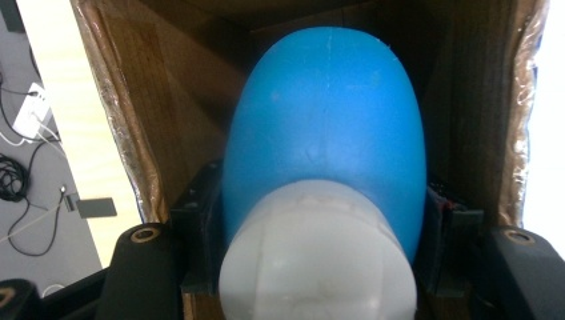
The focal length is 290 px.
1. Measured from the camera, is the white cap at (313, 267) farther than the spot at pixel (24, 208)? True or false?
false
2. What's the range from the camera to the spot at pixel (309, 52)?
81 mm
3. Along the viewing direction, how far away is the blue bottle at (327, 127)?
73 mm
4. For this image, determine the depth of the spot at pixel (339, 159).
72 mm
